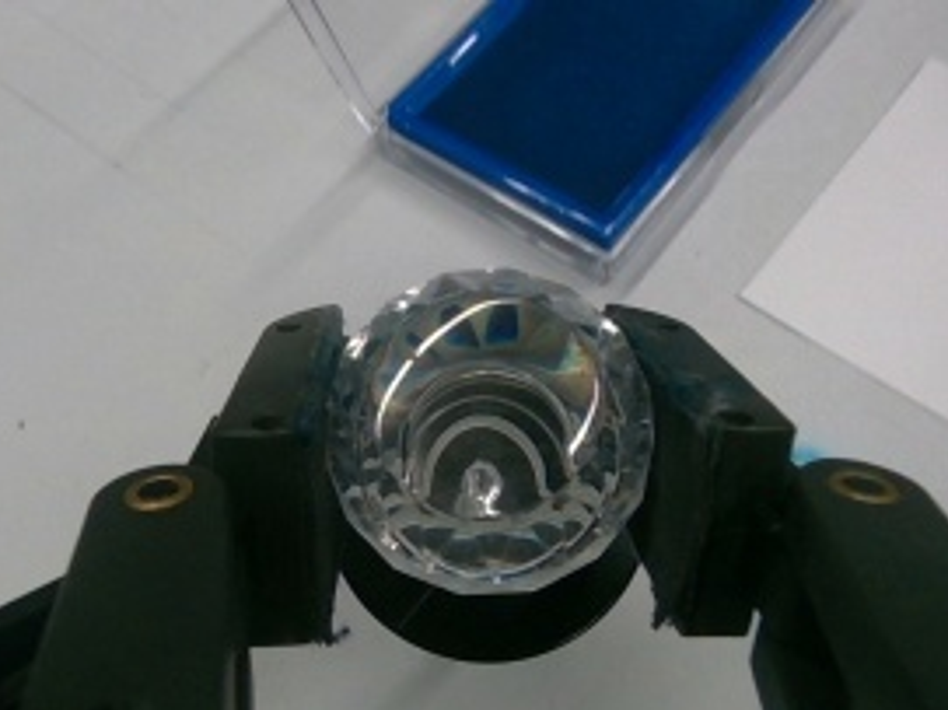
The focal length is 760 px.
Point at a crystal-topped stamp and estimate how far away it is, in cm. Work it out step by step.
Location: (491, 442)
Edge pixels: (489, 271), (489, 592)
Size in the image = 592 − 271 = 321 px
True size ≈ 4.2 cm
Distance from the camera = focal length × true size / size in the image = 760 × 4.2 / 321 = 9.9 cm
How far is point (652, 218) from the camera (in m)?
0.216
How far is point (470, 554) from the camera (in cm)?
9.2
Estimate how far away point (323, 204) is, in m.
0.239
